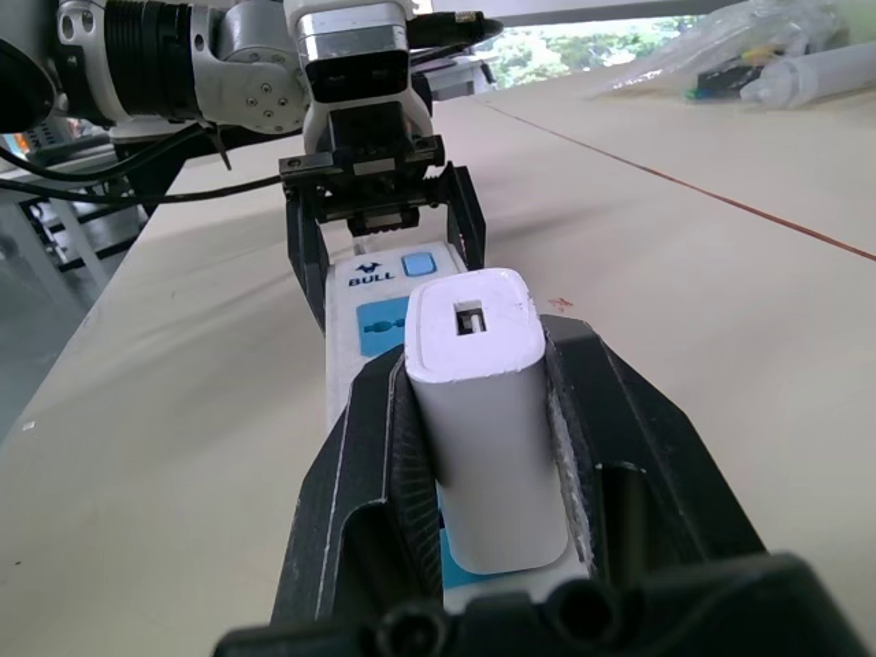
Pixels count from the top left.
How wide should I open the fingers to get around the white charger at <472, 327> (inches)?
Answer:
0.7 in
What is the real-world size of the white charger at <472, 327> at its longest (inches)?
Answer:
2.2 in
